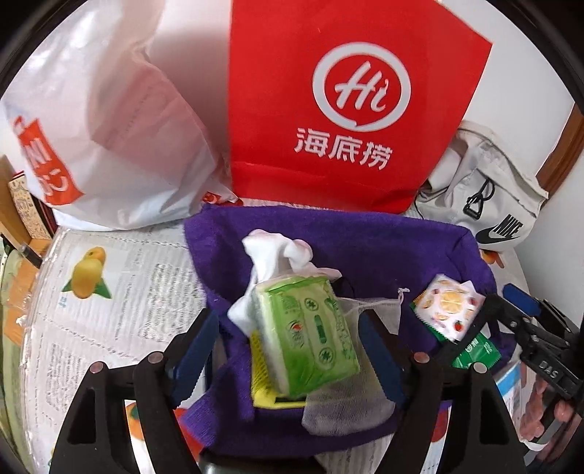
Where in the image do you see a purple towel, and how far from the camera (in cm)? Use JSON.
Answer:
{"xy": [365, 248], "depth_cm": 24.2}

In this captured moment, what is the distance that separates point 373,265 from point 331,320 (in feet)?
0.415

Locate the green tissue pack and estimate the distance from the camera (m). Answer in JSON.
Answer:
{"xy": [307, 335], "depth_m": 0.122}

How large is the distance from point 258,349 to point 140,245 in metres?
0.173

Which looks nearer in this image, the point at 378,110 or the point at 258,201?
the point at 378,110

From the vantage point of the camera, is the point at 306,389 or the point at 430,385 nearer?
the point at 430,385

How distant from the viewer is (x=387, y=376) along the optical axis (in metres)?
0.072

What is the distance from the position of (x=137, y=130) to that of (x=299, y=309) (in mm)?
173

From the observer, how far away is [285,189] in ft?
0.813

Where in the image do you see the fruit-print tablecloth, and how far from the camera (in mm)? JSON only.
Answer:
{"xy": [110, 310], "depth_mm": 166}

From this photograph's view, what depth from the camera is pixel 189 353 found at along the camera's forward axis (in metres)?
0.076

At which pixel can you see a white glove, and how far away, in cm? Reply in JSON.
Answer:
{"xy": [277, 252], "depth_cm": 15.7}

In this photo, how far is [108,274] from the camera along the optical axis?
0.601ft

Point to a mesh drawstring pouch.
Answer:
[339,408]

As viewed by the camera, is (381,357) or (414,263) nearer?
(381,357)

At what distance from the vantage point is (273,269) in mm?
157

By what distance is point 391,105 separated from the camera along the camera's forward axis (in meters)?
0.150

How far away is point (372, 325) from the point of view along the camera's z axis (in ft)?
0.308

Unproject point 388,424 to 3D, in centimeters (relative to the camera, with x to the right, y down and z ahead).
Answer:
(7.9, 13.4, 12.4)

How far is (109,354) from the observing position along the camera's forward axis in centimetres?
14.4

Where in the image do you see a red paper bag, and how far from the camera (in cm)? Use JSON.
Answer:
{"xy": [347, 102], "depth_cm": 15.4}

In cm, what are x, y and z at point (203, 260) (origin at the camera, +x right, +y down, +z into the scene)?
(-6.6, 0.6, 16.7)

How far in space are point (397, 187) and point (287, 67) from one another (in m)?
0.174
